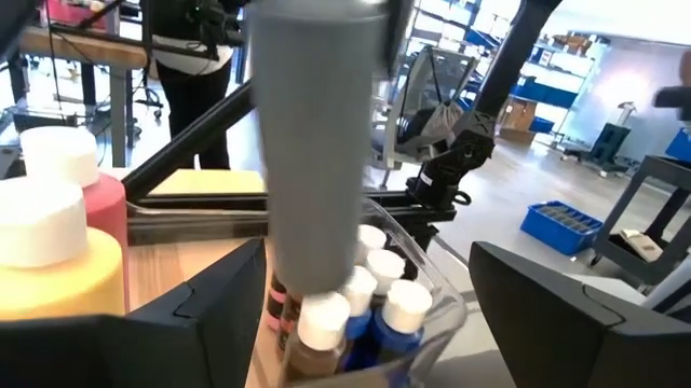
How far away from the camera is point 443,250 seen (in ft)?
7.130

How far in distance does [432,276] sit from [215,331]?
20.1 cm

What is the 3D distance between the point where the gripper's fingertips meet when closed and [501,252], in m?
0.035

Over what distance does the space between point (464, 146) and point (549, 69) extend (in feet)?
18.695

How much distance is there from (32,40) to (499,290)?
1.674m

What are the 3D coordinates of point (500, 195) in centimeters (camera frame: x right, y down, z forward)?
(145.8, -1.6, 333.1)

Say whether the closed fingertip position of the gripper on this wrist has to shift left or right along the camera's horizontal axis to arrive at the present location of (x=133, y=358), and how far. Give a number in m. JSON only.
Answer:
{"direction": "left", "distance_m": 0.036}

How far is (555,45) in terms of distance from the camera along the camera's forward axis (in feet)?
16.499

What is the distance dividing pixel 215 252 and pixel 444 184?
350mm

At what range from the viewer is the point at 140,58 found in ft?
4.393

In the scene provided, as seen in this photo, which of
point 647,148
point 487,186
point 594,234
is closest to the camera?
point 594,234

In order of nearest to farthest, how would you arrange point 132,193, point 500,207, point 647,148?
point 132,193, point 500,207, point 647,148

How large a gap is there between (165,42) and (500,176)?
11.353 feet

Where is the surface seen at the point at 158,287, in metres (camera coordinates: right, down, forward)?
(-0.169, 0.080, 0.309)

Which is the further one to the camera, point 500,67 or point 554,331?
point 500,67

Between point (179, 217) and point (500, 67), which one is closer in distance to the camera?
point (179, 217)

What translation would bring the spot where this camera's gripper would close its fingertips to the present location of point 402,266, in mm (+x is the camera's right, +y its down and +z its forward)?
(27, 29, 131)

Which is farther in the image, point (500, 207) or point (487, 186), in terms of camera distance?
point (487, 186)

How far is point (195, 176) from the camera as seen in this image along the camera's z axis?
19.02 inches

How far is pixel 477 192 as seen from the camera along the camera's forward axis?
10.720ft

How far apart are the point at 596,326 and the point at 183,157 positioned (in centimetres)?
33.9

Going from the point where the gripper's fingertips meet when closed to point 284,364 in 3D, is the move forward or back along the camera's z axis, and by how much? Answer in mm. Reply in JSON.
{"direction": "forward", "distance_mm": 93}

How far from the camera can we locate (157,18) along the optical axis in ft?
5.034

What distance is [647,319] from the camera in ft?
0.197

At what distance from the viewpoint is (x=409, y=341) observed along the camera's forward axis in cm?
21.0

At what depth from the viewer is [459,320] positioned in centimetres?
21.0

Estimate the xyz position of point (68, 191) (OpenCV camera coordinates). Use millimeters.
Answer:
(-103, -2, 127)
